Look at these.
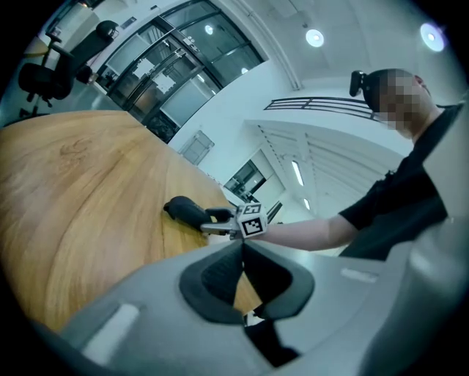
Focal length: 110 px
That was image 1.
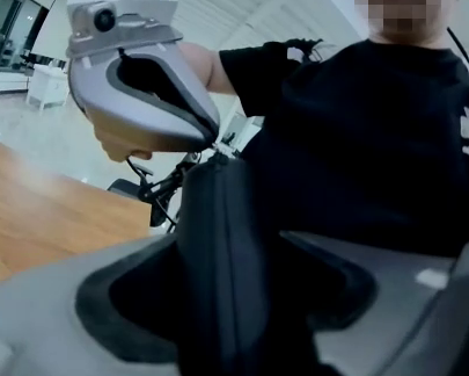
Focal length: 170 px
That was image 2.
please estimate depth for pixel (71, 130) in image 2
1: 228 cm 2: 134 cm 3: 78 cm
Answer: 1
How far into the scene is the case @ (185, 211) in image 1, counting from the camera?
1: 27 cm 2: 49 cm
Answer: 1
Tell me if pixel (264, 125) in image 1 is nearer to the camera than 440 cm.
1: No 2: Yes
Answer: 2
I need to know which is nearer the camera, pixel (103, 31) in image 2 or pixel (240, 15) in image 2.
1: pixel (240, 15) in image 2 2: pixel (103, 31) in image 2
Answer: 2
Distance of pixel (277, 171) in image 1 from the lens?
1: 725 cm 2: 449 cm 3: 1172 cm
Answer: 2
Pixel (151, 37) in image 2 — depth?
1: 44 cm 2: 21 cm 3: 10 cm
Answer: 3
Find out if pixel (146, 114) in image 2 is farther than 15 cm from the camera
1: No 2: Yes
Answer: 1
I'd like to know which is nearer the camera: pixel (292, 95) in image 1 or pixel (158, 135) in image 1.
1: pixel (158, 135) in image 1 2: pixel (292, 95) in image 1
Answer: 1
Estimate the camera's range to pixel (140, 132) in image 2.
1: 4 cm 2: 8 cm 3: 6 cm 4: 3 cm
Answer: 2
